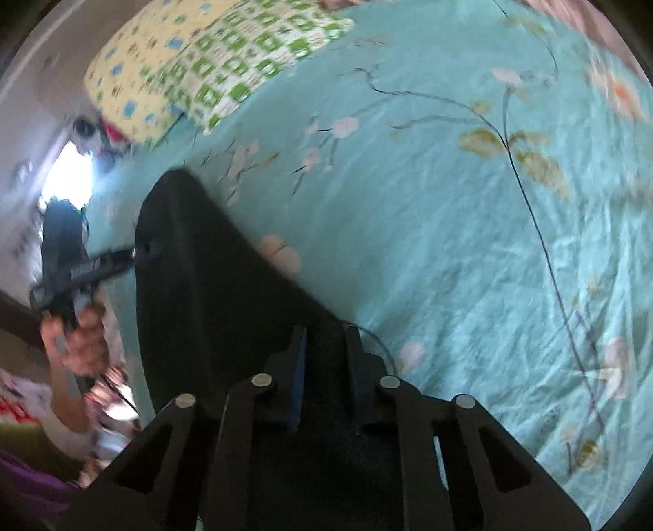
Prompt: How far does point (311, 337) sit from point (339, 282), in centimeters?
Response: Approx. 3.6cm

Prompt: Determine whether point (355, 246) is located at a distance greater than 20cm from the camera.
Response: No

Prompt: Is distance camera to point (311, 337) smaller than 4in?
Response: No

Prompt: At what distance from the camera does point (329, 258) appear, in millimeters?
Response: Approx. 151mm

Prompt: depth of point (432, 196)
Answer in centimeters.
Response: Approx. 13.4cm

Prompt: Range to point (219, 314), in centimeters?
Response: Approx. 14.7cm

